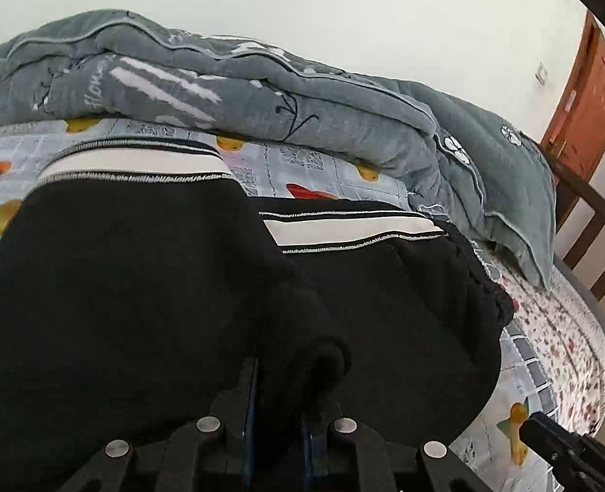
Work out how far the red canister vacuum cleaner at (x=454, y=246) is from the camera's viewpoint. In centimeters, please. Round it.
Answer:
Red canister vacuum cleaner not visible.
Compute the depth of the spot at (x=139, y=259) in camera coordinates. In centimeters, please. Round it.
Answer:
15 centimeters.
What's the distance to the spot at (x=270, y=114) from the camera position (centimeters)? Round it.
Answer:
42 centimeters.
